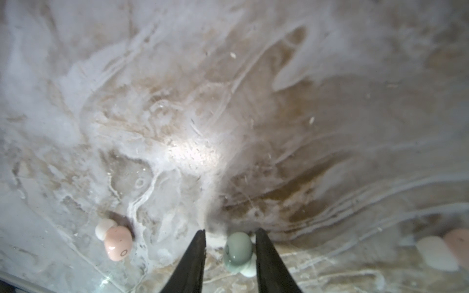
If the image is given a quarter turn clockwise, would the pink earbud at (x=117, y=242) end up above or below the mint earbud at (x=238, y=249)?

Above

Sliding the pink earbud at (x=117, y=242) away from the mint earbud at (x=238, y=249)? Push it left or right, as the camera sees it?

Left

